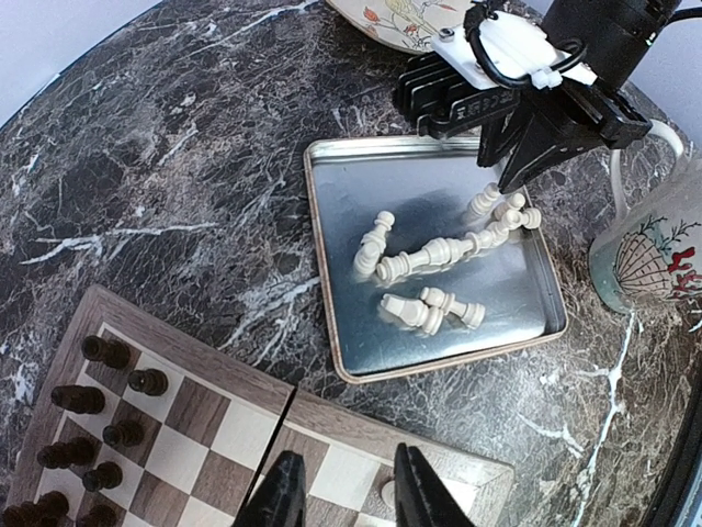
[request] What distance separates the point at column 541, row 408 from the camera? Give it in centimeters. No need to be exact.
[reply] 23
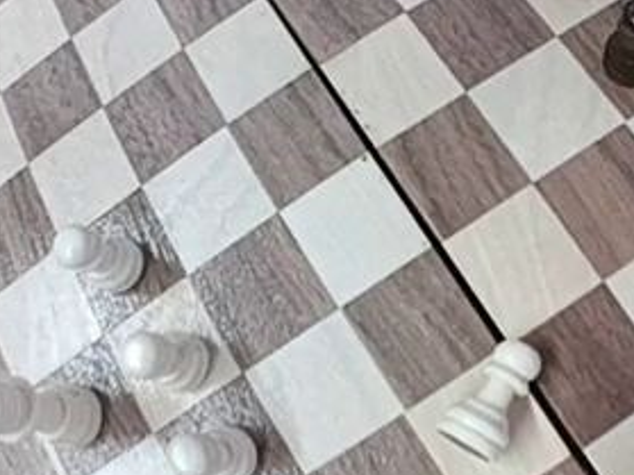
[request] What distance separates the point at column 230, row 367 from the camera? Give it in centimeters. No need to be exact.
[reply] 20
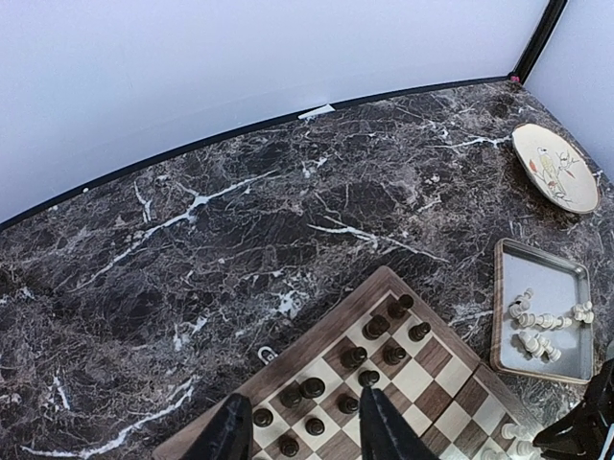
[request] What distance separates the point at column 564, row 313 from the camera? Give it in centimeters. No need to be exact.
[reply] 33
